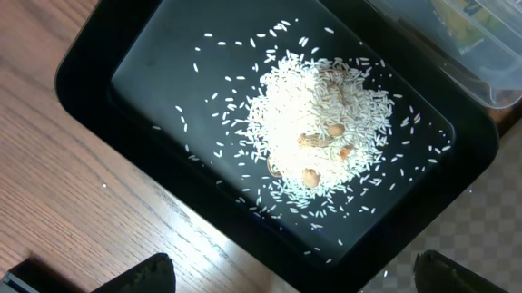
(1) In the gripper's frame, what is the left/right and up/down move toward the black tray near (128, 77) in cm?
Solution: left: 13.3, up: 3.1
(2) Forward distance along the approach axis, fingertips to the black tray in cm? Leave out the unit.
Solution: 17.3
